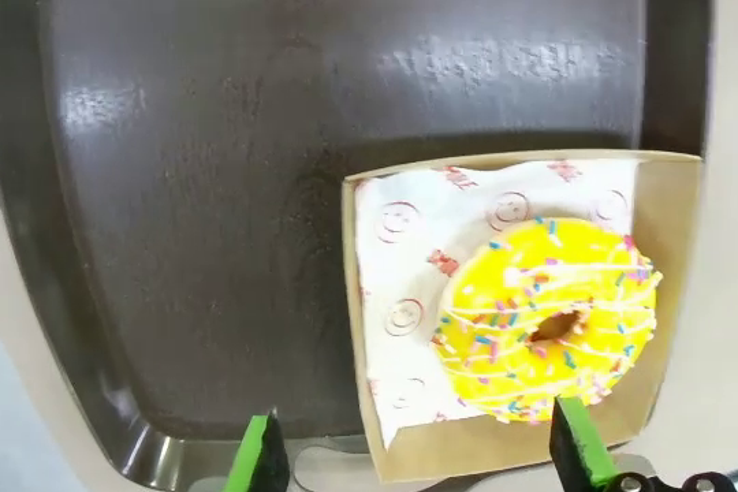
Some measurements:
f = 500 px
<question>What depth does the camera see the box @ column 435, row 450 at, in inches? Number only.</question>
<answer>8.7</answer>
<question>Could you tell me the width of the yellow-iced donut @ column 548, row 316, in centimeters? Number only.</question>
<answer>9.0</answer>
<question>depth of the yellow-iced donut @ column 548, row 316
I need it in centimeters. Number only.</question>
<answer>18.4</answer>
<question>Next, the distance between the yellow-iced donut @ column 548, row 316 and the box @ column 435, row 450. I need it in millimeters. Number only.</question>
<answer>89</answer>
